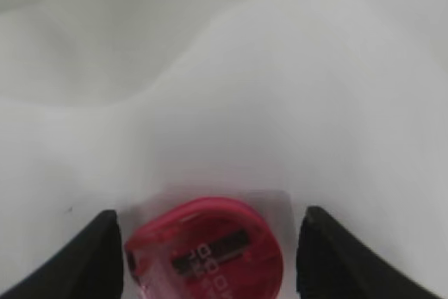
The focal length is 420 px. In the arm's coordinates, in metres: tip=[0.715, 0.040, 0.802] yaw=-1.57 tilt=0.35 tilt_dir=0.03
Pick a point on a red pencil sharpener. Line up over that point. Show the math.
Red pencil sharpener: pixel (203, 270)
Spot straight below the gripper: (207, 220)
Error right in the image ≈ -0.001 m
Error up in the image ≈ -0.011 m
Image right, in the arm's axes = (cos(yaw), sin(yaw)) = (cos(-1.57), sin(-1.57)) = (0.001, -1.000)
Image up, in the arm's axes = (-sin(yaw), cos(yaw)) = (1.000, 0.001)
Move = error right × image right + error up × image up = -0.001 × (0.001, -1.000) + (-0.011) × (1.000, 0.001) = (-0.011, 0.001) m
New position = tip + move = (0.715, 0.040) + (-0.011, 0.001) = (0.704, 0.041) m
Distance to move = √((-0.011)² + 0.001²) = 0.011 m
Lined up before moving (within 0.02 m)? 0.011 < 0.02, so yes
